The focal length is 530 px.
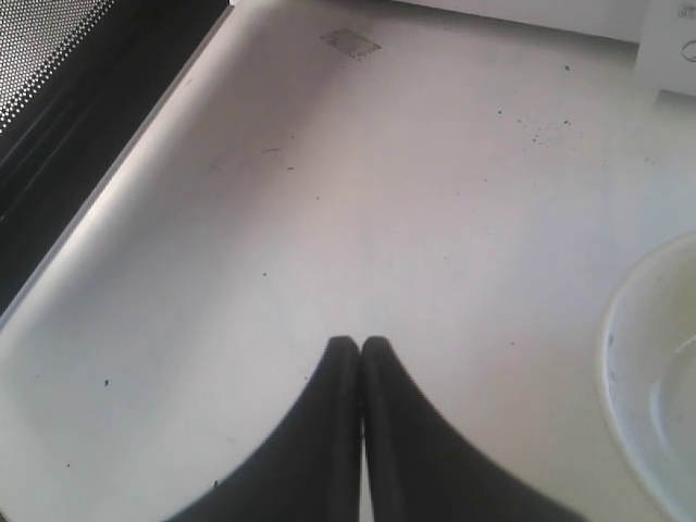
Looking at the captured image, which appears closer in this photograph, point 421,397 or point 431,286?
point 421,397

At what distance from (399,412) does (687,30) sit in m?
0.264

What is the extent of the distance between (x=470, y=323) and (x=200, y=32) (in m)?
0.348

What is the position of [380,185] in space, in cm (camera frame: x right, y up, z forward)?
(2.1, 3.4, 33.7)

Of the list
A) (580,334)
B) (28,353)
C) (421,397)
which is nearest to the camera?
(421,397)

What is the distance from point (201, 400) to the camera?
287 millimetres

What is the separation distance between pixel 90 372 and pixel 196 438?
3.41 inches

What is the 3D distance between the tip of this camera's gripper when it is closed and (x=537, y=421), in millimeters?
152

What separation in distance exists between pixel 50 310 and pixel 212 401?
144 millimetres

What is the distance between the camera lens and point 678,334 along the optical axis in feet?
0.741

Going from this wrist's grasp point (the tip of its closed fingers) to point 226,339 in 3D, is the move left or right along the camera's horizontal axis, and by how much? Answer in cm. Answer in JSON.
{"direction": "left", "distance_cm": 6.9}

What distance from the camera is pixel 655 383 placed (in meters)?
0.227

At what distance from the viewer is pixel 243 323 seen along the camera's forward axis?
30.7 centimetres

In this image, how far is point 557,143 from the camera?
0.319 meters

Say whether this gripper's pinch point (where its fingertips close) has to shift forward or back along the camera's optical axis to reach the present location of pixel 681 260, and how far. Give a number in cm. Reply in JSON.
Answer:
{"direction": "forward", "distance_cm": 8.5}

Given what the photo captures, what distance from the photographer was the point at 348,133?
1.215 feet

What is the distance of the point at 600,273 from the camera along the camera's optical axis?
268 mm

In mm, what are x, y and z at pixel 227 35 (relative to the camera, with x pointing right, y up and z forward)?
(-104, 179, 474)

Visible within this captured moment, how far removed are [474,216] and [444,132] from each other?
2.81 inches

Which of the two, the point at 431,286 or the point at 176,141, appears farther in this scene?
the point at 176,141

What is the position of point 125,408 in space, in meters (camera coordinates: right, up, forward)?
(-0.121, -0.093, 0.297)

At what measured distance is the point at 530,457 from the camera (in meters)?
0.232

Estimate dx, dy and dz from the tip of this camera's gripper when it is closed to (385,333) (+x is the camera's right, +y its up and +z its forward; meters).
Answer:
(0.019, -0.016, 0.160)

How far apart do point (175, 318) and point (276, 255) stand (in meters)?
0.071

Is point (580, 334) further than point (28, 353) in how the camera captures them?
No

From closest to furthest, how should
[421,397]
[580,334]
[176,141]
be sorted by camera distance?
[421,397] → [580,334] → [176,141]

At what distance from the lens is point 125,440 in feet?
0.937
